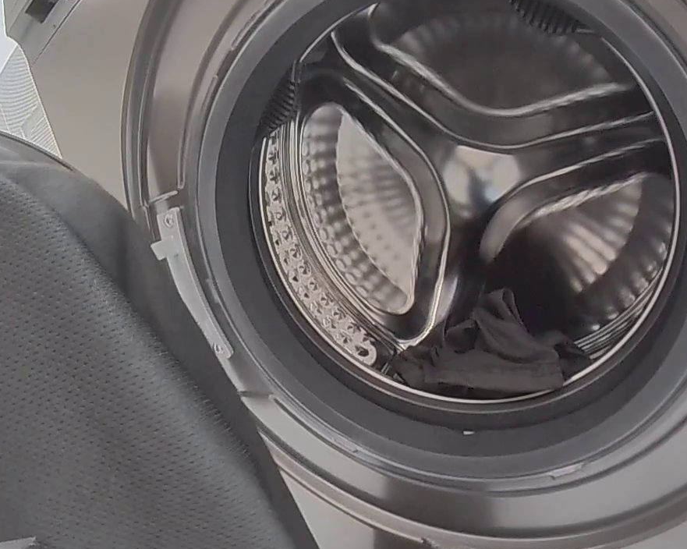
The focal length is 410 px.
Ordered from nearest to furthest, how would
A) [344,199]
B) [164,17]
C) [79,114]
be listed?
1. [164,17]
2. [79,114]
3. [344,199]

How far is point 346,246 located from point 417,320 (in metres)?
0.141

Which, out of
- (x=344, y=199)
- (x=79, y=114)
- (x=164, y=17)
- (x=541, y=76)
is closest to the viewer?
(x=164, y=17)

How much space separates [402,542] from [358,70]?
506 mm

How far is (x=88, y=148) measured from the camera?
0.299 metres

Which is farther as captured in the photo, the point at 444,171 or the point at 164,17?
the point at 444,171

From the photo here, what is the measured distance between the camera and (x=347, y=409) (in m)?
0.314

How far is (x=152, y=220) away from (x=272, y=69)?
15.5cm

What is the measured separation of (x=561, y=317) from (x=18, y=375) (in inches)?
21.73

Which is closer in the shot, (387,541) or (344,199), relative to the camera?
(387,541)

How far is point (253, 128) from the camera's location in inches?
11.00

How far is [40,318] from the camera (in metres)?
0.082

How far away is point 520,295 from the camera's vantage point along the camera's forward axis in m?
0.505

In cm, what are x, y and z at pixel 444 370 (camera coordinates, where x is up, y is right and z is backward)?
(-7.5, 8.4, -33.2)

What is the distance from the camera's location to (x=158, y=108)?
0.263m

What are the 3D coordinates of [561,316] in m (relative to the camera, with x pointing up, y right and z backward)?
(-0.044, 0.273, -0.499)

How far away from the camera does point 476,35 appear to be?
1.426ft

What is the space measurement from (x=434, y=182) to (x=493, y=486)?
0.328m

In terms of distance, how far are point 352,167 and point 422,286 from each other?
178 mm

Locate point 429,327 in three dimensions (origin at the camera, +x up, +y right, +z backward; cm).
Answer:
(-7.0, 11.9, -56.6)

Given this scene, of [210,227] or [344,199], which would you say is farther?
[344,199]

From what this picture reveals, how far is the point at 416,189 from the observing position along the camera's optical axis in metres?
0.496

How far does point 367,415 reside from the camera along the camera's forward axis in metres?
0.317
